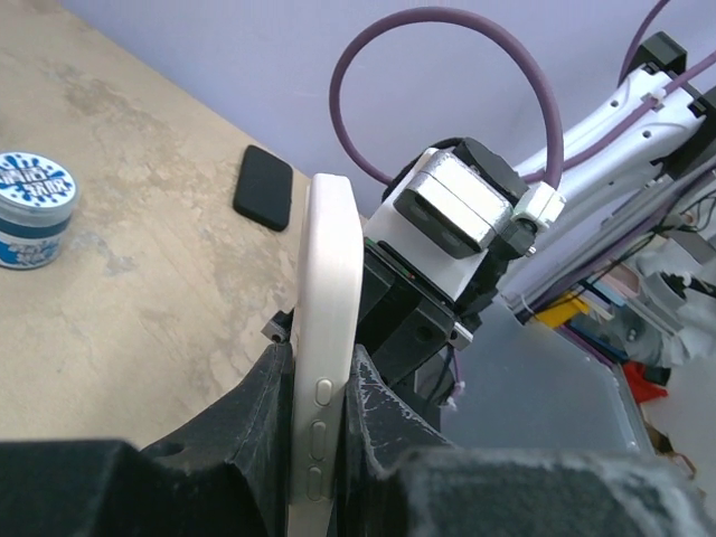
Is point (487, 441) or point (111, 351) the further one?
point (487, 441)

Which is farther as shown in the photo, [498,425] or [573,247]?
[573,247]

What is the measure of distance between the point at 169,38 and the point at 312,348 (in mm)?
729

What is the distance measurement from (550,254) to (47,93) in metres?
0.750

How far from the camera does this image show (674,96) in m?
0.363

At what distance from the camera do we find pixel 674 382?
2970 mm

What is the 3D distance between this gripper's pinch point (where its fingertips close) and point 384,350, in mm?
81

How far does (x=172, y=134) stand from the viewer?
60.8 centimetres

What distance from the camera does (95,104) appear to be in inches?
21.84

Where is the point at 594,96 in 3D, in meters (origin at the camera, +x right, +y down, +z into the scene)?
(0.320, -0.232, 0.656)

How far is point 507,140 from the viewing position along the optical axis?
70.6cm

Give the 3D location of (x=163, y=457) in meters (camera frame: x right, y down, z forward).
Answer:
(-0.027, 0.026, 0.066)

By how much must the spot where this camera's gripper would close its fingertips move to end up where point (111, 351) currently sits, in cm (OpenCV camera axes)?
(-18.5, 4.0, 22.7)

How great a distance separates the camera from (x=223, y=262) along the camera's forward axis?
51.5 cm

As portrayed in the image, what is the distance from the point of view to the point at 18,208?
13.01 inches

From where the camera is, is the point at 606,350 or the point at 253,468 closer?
the point at 253,468

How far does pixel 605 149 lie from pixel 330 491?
348mm

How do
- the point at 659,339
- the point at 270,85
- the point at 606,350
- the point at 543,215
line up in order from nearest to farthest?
the point at 543,215
the point at 270,85
the point at 606,350
the point at 659,339

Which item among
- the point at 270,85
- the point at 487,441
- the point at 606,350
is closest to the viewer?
the point at 487,441

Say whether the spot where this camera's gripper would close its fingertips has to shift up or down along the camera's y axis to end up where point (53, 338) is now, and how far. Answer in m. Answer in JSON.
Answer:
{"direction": "down", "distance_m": 0.026}

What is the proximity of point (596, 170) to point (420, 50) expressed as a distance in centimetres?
37.6

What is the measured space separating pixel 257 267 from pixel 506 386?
0.390 meters

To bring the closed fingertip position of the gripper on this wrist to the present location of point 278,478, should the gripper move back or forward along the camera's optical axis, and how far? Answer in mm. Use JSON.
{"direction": "back", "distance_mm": 56}

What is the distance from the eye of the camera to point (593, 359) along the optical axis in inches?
36.89

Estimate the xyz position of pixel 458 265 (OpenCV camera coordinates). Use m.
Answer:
(0.048, -0.001, 0.234)

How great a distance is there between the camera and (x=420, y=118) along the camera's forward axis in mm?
704

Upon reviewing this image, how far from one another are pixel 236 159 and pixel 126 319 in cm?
32.0
